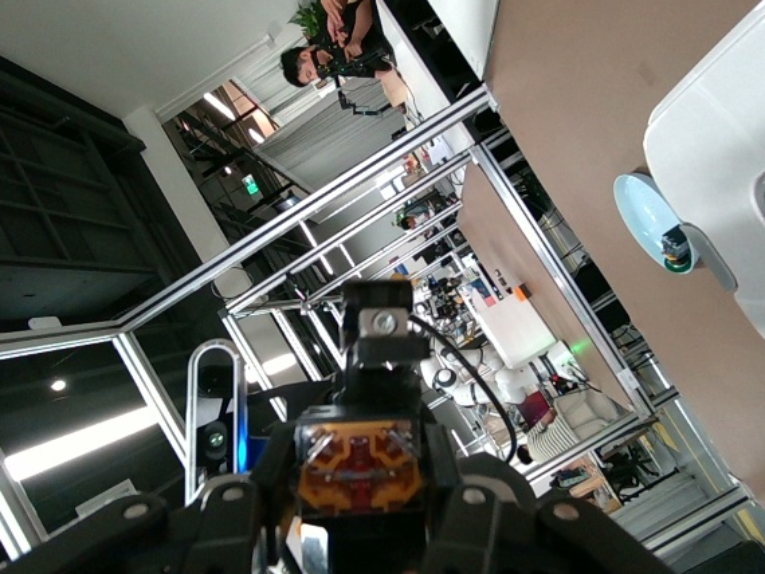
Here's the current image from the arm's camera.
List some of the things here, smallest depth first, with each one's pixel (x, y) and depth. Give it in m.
- light blue bowl: [640, 204], 0.825 m
- aluminum frame: [478, 99], 1.317 m
- aluminum frame: [687, 527], 1.320 m
- aluminum frame: [146, 381], 1.373 m

